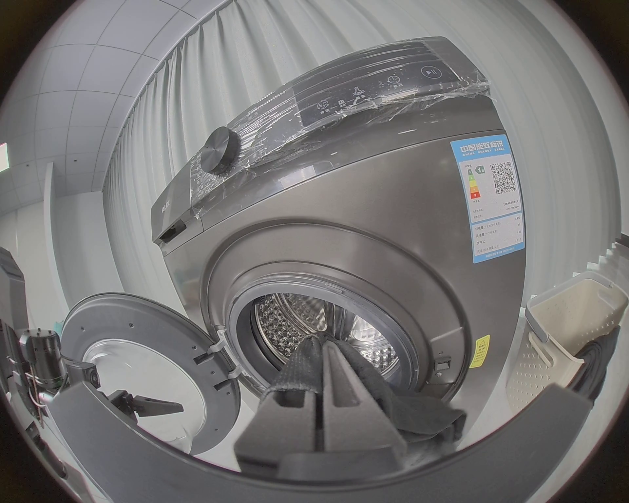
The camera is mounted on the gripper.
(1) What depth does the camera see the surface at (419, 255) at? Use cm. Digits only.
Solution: 14.5
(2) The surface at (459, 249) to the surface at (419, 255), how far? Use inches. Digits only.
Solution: 1.6
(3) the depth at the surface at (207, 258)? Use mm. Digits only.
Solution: 247
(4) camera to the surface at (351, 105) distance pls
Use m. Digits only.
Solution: 0.119
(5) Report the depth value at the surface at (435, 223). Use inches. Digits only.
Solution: 5.2
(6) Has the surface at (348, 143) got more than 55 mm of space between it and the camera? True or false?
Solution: True.
